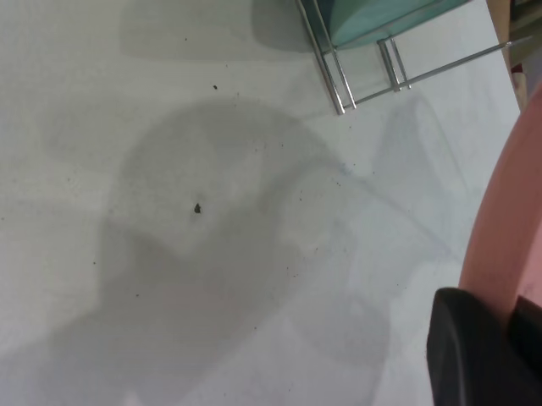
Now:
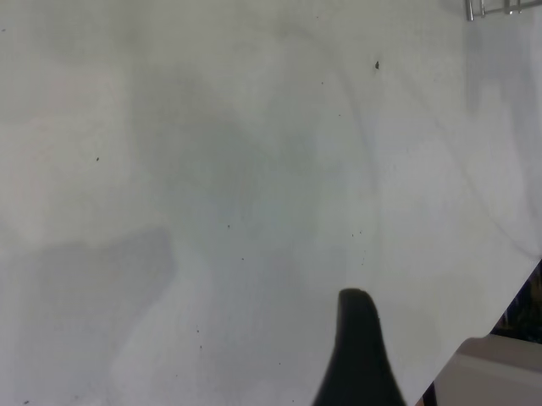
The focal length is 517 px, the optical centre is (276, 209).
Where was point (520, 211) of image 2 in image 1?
hidden
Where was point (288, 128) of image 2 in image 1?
[29, 335]
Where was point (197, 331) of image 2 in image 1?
out of view
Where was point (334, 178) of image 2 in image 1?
[141, 374]
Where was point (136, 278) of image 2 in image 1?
out of view
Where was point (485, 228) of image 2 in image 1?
[421, 344]
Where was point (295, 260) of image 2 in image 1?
out of view
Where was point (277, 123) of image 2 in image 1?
[3, 335]
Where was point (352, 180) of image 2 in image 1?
[178, 365]
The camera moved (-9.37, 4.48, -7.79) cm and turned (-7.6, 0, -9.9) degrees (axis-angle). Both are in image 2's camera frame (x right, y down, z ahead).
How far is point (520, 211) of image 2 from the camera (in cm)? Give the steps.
In image 1: hidden, so can't triangulate
Depth by eye ≈ 51.3 cm
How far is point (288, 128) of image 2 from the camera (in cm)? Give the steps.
In image 1: (29, 335)
Lens distortion: small
Without the rotation = (29, 335) rotated by (7.6, 0, 9.9) degrees = (22, 221)
Parallax in x = 22 - 288 = -266 px
Pixels from centre = 22 - 276 = -254 px
Depth = (focal length * move right - pixels from centre * move ahead) / parallax = (517 * (-9.37) - (-254) * (-7.79)) / (-266) = (-4844.29 - 1978.66) / (-266) = -6822.95 / (-266) = 25.7 cm
